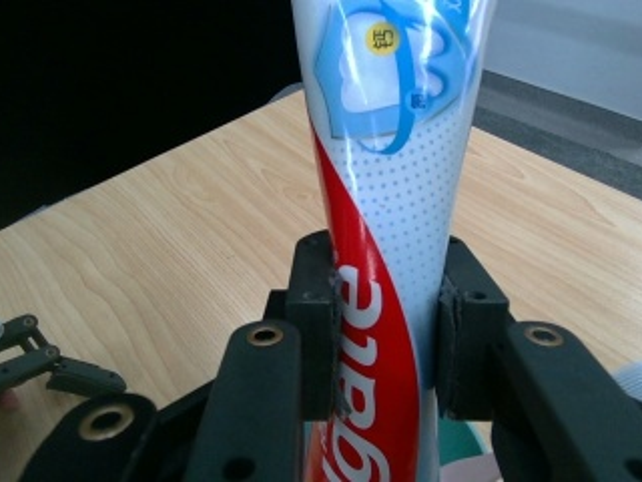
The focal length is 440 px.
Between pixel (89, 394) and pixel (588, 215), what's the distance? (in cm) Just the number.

39.1

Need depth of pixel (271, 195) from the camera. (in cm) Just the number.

40.6

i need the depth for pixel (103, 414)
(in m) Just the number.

0.059

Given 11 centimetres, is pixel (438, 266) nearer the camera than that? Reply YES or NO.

YES

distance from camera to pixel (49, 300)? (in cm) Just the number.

34.4

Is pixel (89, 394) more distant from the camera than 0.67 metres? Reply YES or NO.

NO

